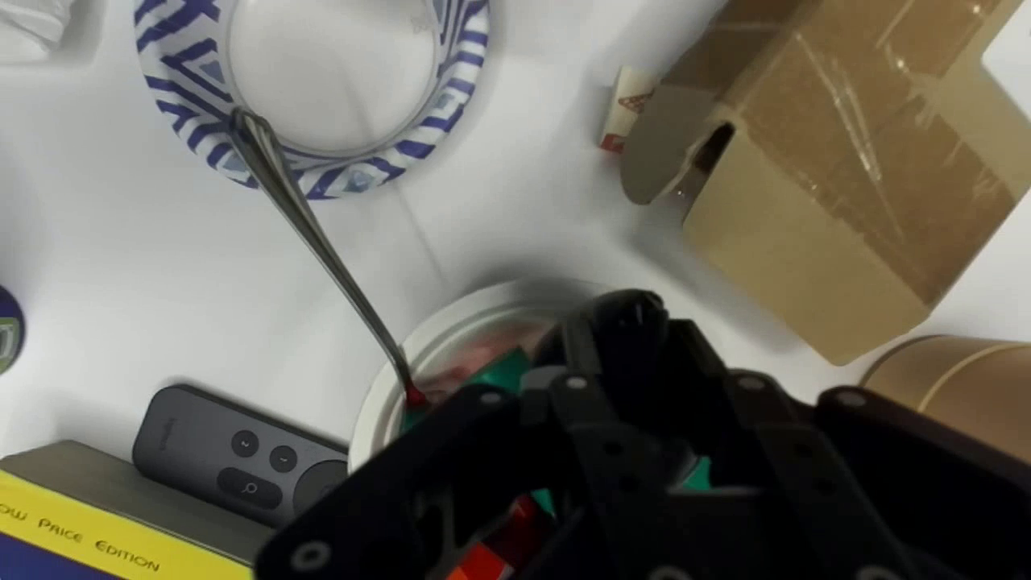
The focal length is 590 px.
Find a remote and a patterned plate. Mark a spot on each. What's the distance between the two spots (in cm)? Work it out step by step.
Remote: at (213, 449), depth ≈ 28.5 cm
Patterned plate: at (180, 25), depth ≈ 26.1 cm
Offset in the image plane ≈ 19.4 cm
Depth offset = 28.5 − 26.1 = 2.4 cm
Straight-line distance = √(offset in the image plane² + depth offset²) = √(19.4² + 2.4²) = 19.5 cm
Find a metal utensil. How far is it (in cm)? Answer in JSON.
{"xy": [255, 142], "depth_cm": 19.7}
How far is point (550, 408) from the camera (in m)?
0.12
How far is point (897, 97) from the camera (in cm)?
21.3
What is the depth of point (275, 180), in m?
0.20
